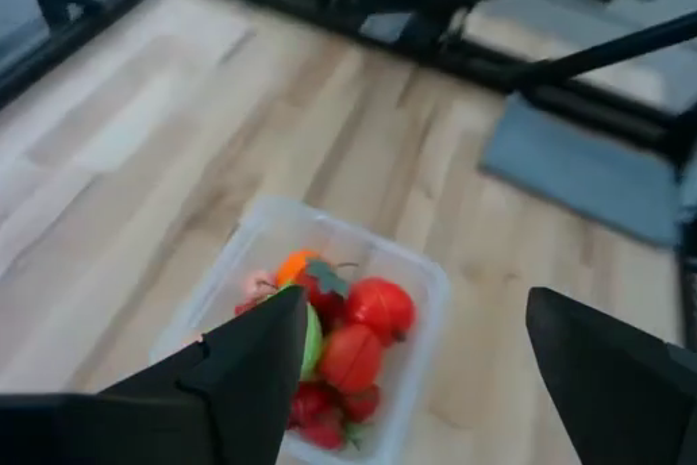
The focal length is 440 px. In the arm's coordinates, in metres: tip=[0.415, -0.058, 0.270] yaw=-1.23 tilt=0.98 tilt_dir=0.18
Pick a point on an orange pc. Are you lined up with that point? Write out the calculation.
Orange pc: pixel (292, 266)
Spot straight below the gripper: (317, 451)
Offset right in the image ~ -0.033 m
Offset up in the image ~ 0.135 m
Image right, in the arm's axes = (cos(yaw), sin(yaw)) = (cos(-1.23), sin(-1.23)) = (0.334, -0.942)
Image up, in the arm's axes = (-sin(yaw), cos(yaw)) = (0.942, 0.334)
Move = offset right * image right + offset up * image up = -0.033 * (0.334, -0.942) + 0.135 * (0.942, 0.334) = (0.116, 0.076) m
Target = tip + move = (0.415, -0.058) + (0.116, 0.076) = (0.531, 0.018) m
Length of the move = sqrt(0.116**2 + 0.076**2) = 0.139 m
Lined up (within 0.02 m)? 0.139 >= 0.02, so no
